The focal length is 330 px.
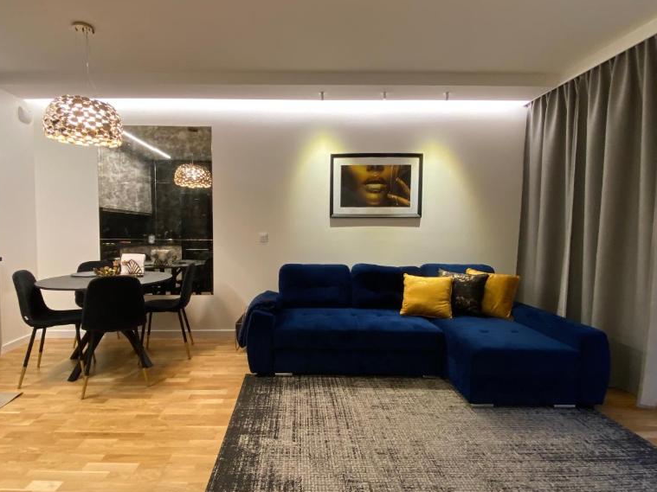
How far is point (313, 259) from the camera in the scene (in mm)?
3830

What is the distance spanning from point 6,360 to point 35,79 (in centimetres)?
273

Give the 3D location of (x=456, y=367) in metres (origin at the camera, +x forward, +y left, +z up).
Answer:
(2.66, -0.97, -0.95)

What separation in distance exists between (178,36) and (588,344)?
150 inches

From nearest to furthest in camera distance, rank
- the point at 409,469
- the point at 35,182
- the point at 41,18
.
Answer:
the point at 409,469
the point at 41,18
the point at 35,182

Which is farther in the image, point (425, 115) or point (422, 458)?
point (425, 115)

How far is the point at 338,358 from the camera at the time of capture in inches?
111

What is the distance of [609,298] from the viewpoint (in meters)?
2.85

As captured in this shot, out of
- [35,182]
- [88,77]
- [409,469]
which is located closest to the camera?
[409,469]

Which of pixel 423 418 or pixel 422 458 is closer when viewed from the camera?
pixel 422 458

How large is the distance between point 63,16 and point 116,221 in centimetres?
203

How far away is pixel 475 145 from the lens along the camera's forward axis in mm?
3922

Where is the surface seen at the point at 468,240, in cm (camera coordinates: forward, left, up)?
(397, -159, 6)

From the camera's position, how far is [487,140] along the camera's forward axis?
155 inches

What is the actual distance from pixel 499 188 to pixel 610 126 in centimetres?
121

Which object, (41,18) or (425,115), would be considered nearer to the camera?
(41,18)

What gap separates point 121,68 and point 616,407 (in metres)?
4.96

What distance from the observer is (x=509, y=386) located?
2.48 metres

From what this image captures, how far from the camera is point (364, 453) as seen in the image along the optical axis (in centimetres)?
189

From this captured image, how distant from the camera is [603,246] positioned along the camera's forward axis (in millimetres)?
2828

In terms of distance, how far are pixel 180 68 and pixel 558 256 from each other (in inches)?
160

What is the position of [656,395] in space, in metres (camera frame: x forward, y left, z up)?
(2.58, -2.30, -1.06)

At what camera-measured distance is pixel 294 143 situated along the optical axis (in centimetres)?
372
